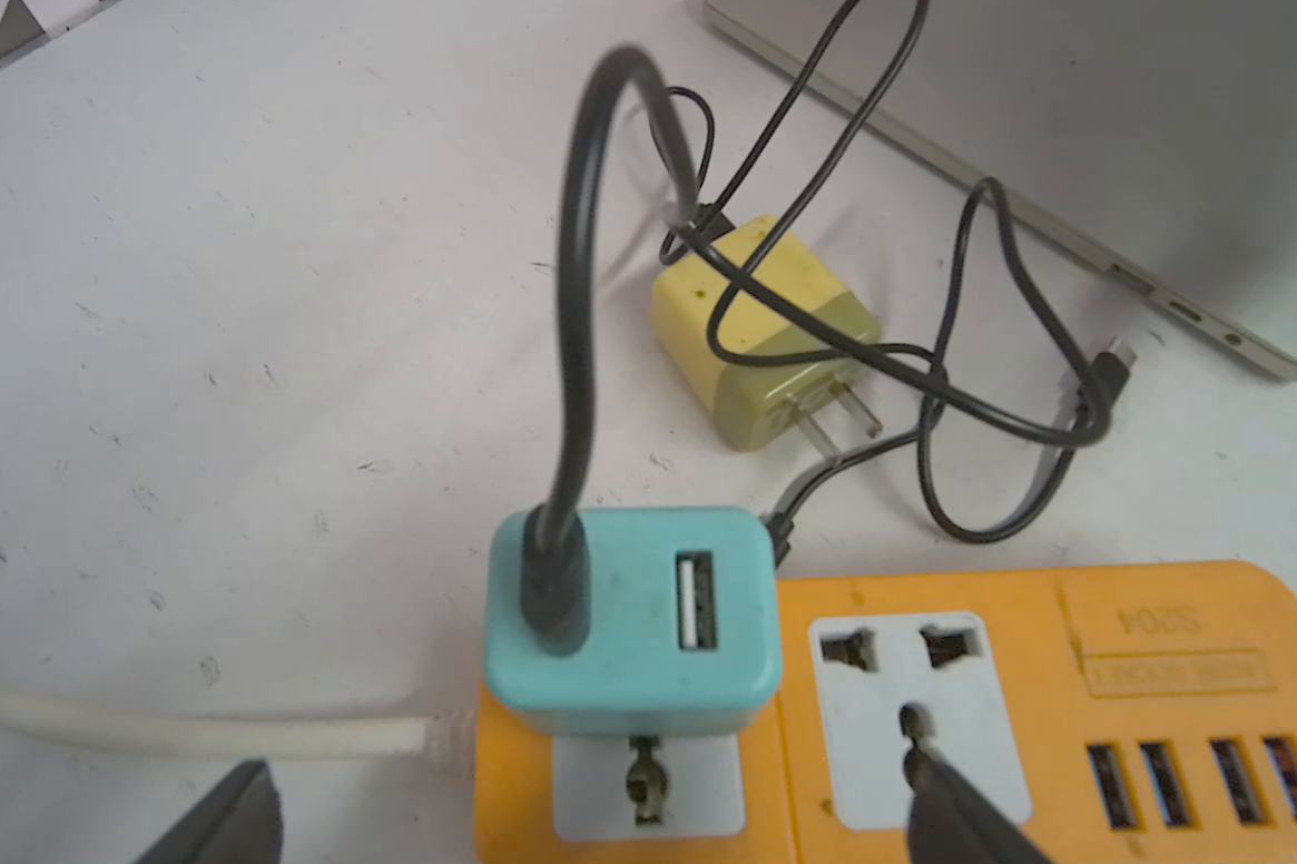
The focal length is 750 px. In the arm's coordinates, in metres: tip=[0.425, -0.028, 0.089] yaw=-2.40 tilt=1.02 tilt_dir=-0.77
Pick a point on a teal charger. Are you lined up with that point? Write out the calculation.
Teal charger: pixel (672, 667)
Going straight down, the gripper lands at: (565, 780)
Offset right in the image ≈ 0.019 m
Offset up in the image ≈ 0.011 m
Image right, in the arm's axes = (cos(yaw), sin(yaw)) = (cos(-2.40), sin(-2.40)) = (-0.737, -0.675)
Image up, in the arm's axes = (-sin(yaw), cos(yaw)) = (0.675, -0.737)
Move = offset right × image right + offset up × image up = 0.019 × (-0.737, -0.675) + 0.011 × (0.675, -0.737) = (-0.007, -0.021) m
Target = tip + move = (0.425, -0.028) + (-0.007, -0.021) = (0.418, -0.049) m
Distance to move = √((-0.007)² + (-0.021)²) = 0.022 m
Lined up (within 0.02 m)? 0.022 ≥ 0.02, so no
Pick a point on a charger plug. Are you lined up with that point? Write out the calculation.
Charger plug: pixel (755, 403)
Going straight down, the gripper lands at: (565, 780)
Offset right in the image ≈ 0.046 m
Offset up in the image ≈ 0.074 m
Image right, in the arm's axes = (cos(yaw), sin(yaw)) = (cos(-2.40), sin(-2.40)) = (-0.737, -0.675)
Image up, in the arm's axes = (-sin(yaw), cos(yaw)) = (0.675, -0.737)
Move = offset right × image right + offset up × image up = 0.046 × (-0.737, -0.675) + 0.074 × (0.675, -0.737) = (0.016, -0.086) m
Target = tip + move = (0.425, -0.028) + (0.016, -0.086) = (0.441, -0.114) m
Distance to move = √(0.016² + (-0.086)²) = 0.087 m
Lined up (within 0.02 m)? 0.087 ≥ 0.02, so no
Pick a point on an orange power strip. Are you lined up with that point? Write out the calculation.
Orange power strip: pixel (1133, 700)
Going straight down, the gripper lands at: (565, 780)
Offset right in the image ≈ 0.104 m
Offset up in the image ≈ 0.012 m
Image right, in the arm's axes = (cos(yaw), sin(yaw)) = (cos(-2.40), sin(-2.40)) = (-0.737, -0.675)
Image up, in the arm's axes = (-sin(yaw), cos(yaw)) = (0.675, -0.737)
Move = offset right × image right + offset up × image up = 0.104 × (-0.737, -0.675) + 0.012 × (0.675, -0.737) = (-0.069, -0.079) m
Target = tip + move = (0.425, -0.028) + (-0.069, -0.079) = (0.356, -0.107) m
Distance to move = √((-0.069)² + (-0.079)²) = 0.105 m
Lined up (within 0.02 m)? 0.105 ≥ 0.02, so no
